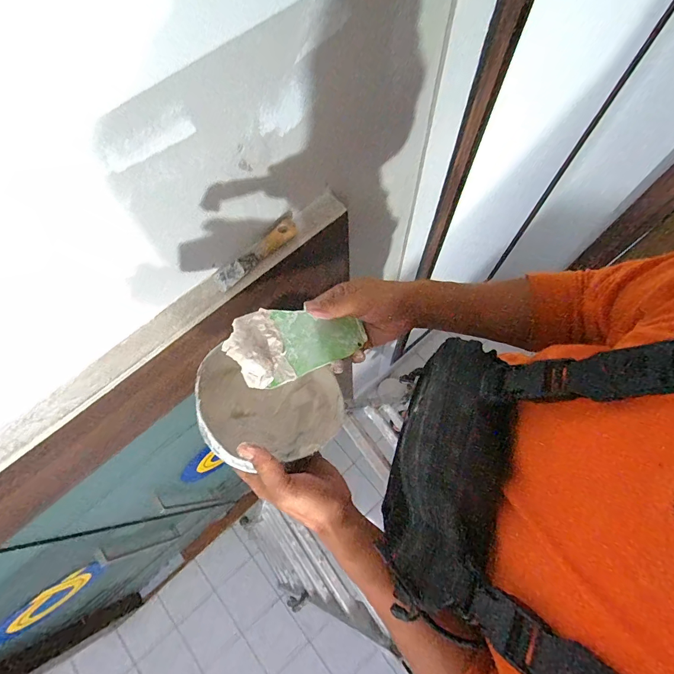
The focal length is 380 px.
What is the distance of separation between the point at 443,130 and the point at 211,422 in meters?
0.818

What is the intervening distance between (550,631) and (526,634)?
0.016 meters

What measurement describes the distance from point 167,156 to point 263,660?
8.828ft

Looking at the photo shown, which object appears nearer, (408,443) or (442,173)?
(408,443)

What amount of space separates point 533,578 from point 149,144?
1.638 ft

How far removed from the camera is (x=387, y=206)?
899 millimetres

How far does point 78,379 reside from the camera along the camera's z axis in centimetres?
55.6

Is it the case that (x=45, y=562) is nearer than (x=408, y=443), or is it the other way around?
(x=408, y=443)

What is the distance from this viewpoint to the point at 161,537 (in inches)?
65.21

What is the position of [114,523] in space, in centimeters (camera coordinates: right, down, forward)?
(-75.0, 62.6, 126.8)

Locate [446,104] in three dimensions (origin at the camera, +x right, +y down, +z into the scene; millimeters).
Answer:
(233, -493, 800)

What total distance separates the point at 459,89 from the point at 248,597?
2.598 m

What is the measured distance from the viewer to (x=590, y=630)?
202mm

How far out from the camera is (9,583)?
123.4 cm

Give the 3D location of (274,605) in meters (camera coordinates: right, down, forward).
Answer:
(-0.361, 1.553, 2.179)

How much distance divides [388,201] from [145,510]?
4.344 ft

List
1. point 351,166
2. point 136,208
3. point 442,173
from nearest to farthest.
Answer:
point 136,208
point 351,166
point 442,173

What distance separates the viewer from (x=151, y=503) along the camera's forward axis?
135.7 cm

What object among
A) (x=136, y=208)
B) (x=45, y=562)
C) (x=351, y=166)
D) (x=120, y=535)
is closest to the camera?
(x=136, y=208)

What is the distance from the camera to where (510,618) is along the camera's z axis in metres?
0.240

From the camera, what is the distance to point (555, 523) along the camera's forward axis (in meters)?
0.245

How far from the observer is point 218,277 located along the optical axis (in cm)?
59.9

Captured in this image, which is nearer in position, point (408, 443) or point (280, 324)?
point (408, 443)
